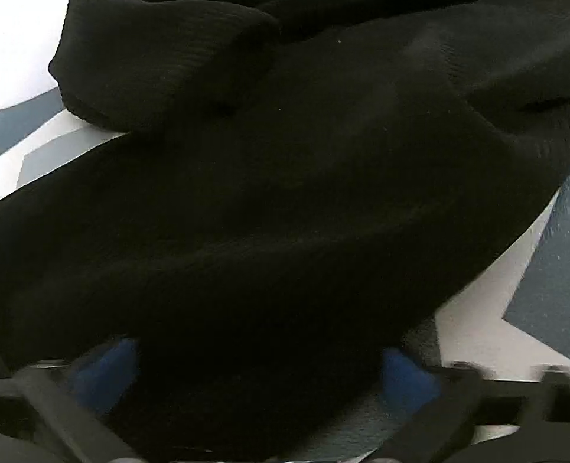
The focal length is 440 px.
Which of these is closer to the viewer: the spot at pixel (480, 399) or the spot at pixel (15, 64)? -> The spot at pixel (480, 399).
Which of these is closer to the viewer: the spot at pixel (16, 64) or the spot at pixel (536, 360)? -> The spot at pixel (536, 360).
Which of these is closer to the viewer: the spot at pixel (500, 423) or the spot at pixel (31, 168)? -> The spot at pixel (500, 423).
